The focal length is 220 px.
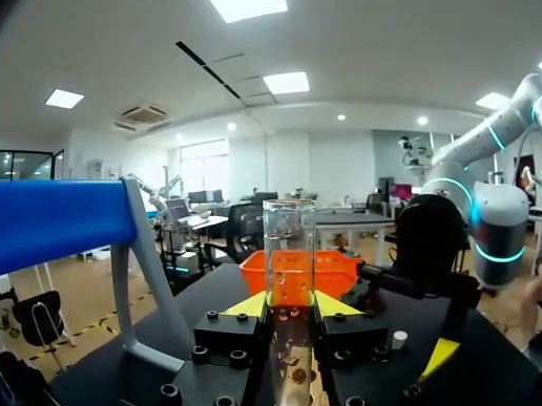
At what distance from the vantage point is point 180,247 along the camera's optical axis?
9.168ft

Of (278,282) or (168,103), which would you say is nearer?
(278,282)

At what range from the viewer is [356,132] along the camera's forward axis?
4948 mm

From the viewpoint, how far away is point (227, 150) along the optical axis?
5574mm

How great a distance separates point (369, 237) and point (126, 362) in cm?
449.7

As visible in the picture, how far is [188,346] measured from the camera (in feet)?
0.719

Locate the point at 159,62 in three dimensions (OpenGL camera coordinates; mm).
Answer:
(-1365, 1670, -2021)

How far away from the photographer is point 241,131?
5.095 m

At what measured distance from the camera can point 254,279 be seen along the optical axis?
451 millimetres

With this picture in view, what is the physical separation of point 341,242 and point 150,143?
5161mm

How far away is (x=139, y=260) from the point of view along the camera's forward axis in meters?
0.216

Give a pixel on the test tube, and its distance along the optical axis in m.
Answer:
[289, 263], 0.083 m

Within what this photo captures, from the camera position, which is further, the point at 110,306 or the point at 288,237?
the point at 110,306

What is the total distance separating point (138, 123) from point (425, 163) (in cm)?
491.0

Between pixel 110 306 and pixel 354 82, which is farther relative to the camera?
pixel 354 82

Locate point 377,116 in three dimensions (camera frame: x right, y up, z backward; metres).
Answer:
(2.167, 1.813, -4.001)

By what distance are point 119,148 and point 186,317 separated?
5.177 metres

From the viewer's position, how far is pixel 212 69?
2.459 meters
